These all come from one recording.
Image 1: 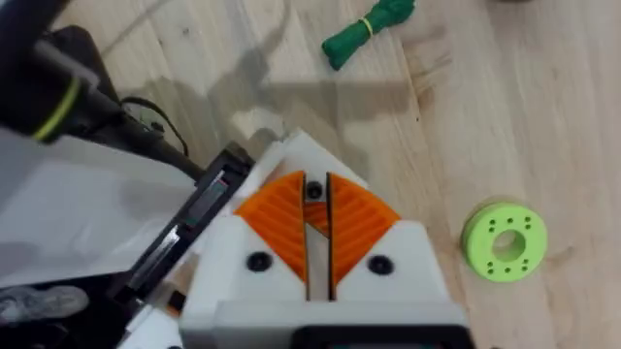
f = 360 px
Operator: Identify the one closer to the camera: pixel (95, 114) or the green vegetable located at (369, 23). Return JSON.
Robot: {"result": "pixel (95, 114)"}
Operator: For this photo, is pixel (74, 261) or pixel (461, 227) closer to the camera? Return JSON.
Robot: {"result": "pixel (74, 261)"}
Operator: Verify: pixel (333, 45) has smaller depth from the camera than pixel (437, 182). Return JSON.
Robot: {"result": true}
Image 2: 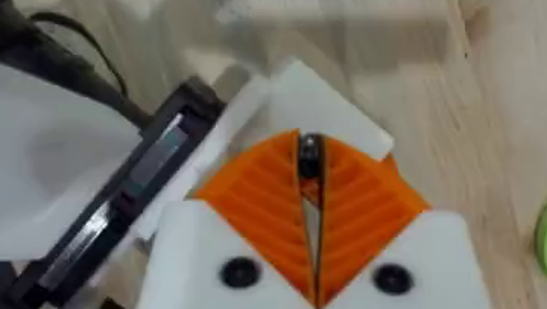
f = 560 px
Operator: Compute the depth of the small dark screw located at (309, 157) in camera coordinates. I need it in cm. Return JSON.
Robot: {"result_cm": 17.0}
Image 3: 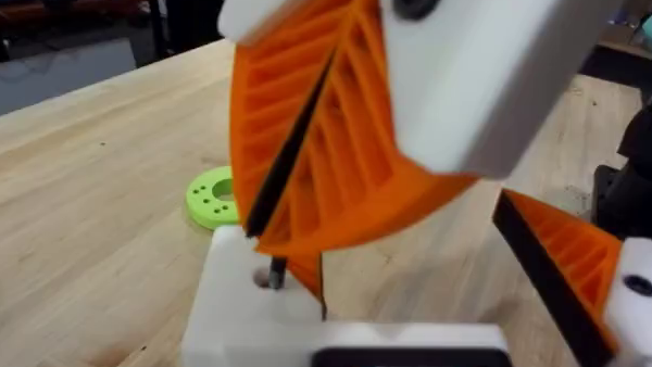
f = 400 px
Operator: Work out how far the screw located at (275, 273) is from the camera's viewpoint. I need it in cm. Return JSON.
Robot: {"result_cm": 15.2}
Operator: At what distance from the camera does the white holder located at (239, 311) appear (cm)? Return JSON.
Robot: {"result_cm": 11.5}
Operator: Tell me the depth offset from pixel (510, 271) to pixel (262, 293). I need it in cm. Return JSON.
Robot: {"result_cm": -23.6}
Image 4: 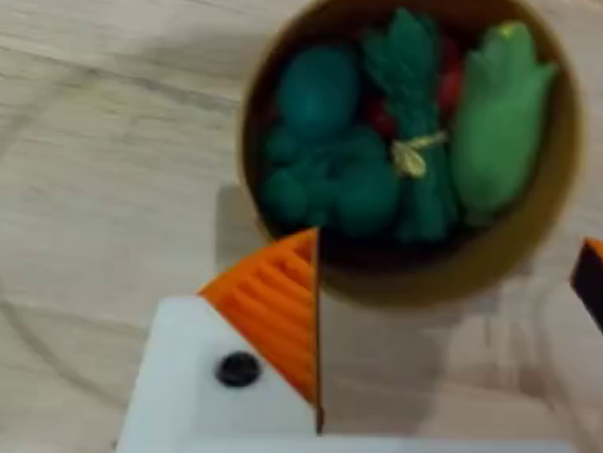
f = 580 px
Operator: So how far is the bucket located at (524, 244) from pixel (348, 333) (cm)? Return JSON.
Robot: {"result_cm": 13.2}
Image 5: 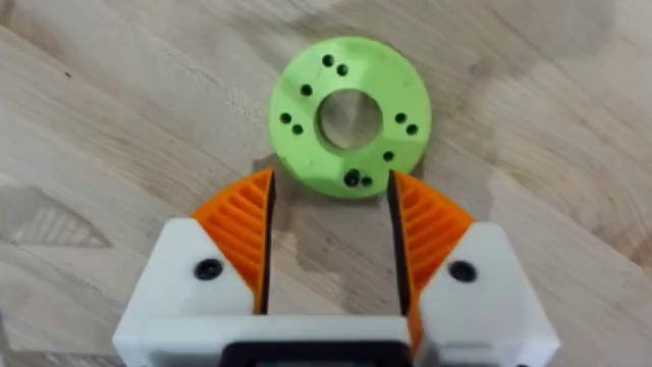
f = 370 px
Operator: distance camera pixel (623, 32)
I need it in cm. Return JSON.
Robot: {"result_cm": 20.5}
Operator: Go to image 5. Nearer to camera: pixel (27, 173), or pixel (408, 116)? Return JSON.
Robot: {"result": "pixel (408, 116)"}
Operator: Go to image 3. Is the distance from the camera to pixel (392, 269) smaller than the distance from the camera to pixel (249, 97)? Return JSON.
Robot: {"result": false}
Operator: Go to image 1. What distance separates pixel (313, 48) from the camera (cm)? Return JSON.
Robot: {"result_cm": 35.6}
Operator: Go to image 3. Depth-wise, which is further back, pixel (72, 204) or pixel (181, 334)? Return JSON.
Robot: {"result": "pixel (72, 204)"}
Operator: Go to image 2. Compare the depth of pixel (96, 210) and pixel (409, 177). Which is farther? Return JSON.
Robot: {"result": "pixel (409, 177)"}
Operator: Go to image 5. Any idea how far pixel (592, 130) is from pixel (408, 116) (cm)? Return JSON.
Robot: {"result_cm": 11.2}
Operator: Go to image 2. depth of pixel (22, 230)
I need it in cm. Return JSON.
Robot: {"result_cm": 17.9}
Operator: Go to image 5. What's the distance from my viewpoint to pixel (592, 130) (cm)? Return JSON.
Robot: {"result_cm": 21.9}
